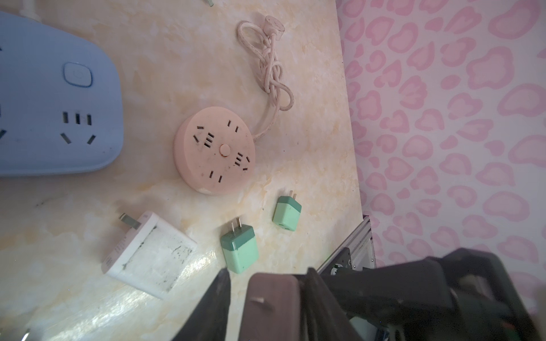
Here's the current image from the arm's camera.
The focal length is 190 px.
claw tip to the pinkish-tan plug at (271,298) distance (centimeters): 2
